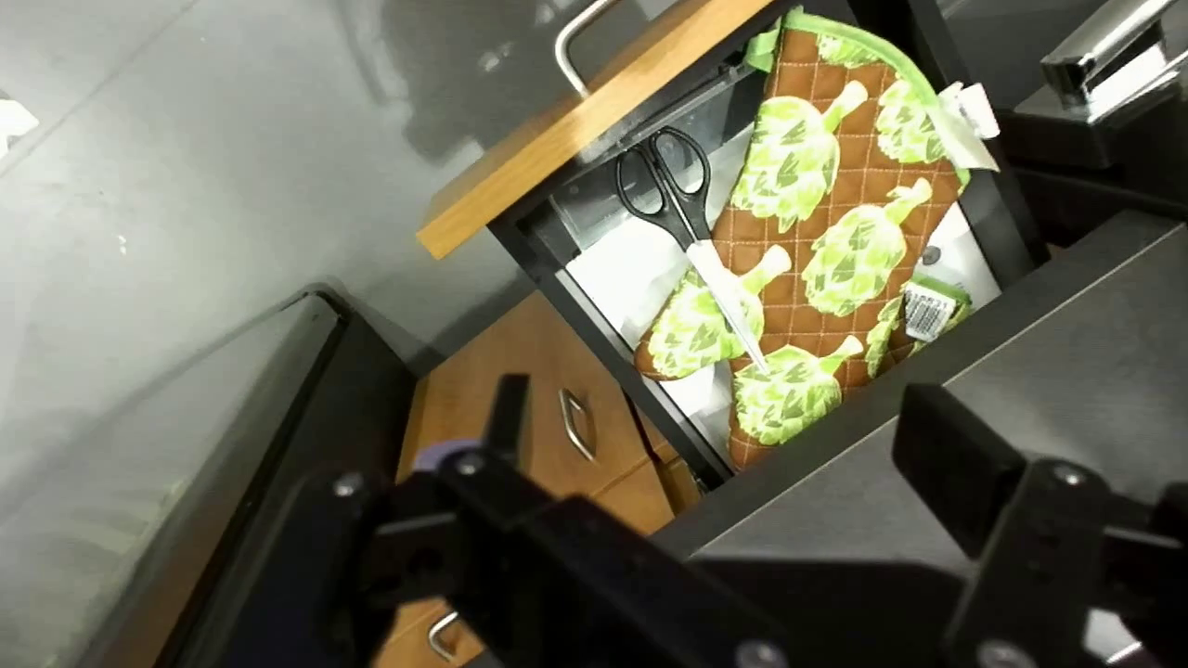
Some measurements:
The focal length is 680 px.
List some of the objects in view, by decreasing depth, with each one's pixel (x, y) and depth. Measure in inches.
- wooden cabinet: [453, 402]; 37.9 in
- black-handled scissors: [682, 213]; 16.6 in
- brown artichoke oven mitt: [846, 176]; 16.3 in

